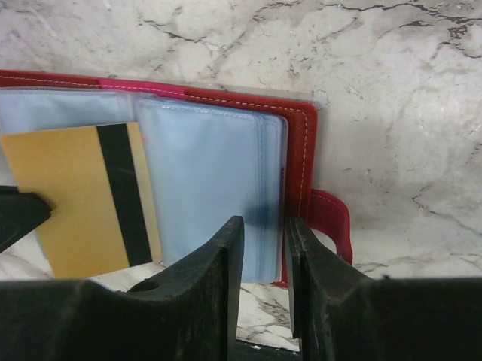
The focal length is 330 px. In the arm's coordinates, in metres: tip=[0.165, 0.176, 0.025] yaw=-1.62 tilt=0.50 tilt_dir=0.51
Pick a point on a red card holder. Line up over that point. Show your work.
Red card holder: at (312, 204)
Going straight down, the gripper lands at: (267, 219)
Error right in the picture: about 0.019 m
Error up in the picture: about 0.006 m
Picture right, in the arm's axes = (cos(yaw), sin(yaw)) = (cos(-1.62), sin(-1.62)) = (-0.049, -0.999)
Picture up, in the arm's axes = (-sin(yaw), cos(yaw)) = (0.999, -0.049)
Move = error right * picture right + error up * picture up = 0.019 * (-0.049, -0.999) + 0.006 * (0.999, -0.049) = (0.005, -0.019) m
New position = tip + move = (0.165, 0.176) + (0.005, -0.019) = (0.170, 0.157) m
Length of the move = sqrt(0.005^2 + (-0.019)^2) = 0.01965 m
Lined up already (within 0.02 m)? 0.01965 < 0.02, so yes
